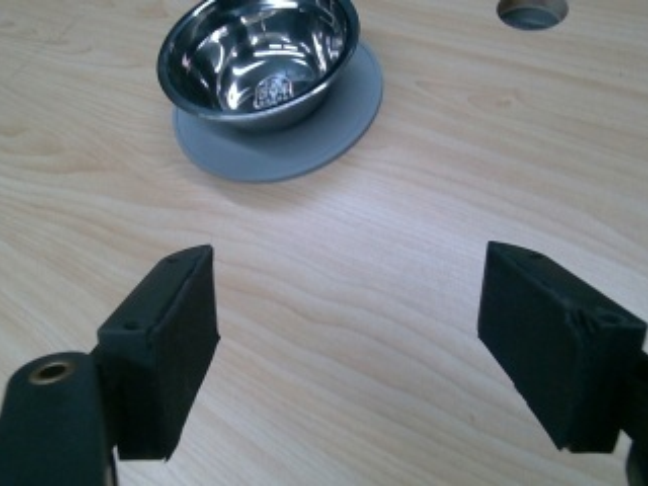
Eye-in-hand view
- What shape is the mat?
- Round and flat
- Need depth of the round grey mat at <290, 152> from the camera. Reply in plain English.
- The camera is 0.301 m from the round grey mat at <290, 152>.
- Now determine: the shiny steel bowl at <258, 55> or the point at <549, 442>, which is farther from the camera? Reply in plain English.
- The shiny steel bowl at <258, 55> is farther.
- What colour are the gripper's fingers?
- The gripper's fingers are black.
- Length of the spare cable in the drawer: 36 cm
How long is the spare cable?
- The spare cable is 36 cm long.
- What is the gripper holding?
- The gripper isn't holding anything.
